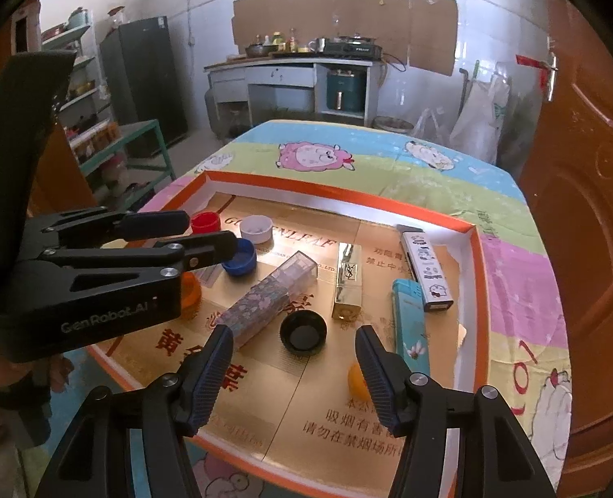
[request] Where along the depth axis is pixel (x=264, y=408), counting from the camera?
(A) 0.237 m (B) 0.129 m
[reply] B
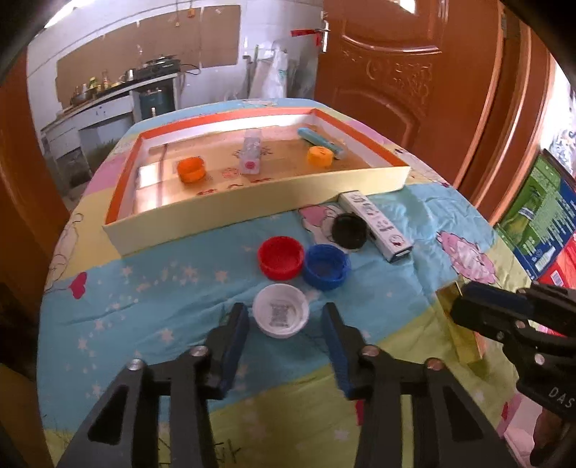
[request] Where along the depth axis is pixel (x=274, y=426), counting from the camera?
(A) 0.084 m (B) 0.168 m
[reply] A
